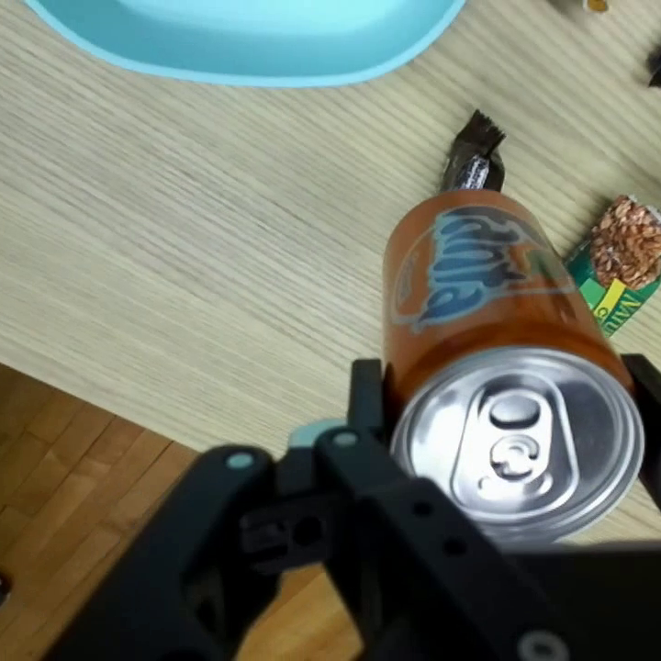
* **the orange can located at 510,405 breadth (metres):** 0.052
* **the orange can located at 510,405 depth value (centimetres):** 14.4
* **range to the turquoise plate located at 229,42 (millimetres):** 277
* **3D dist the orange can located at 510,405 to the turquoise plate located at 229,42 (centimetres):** 20.9
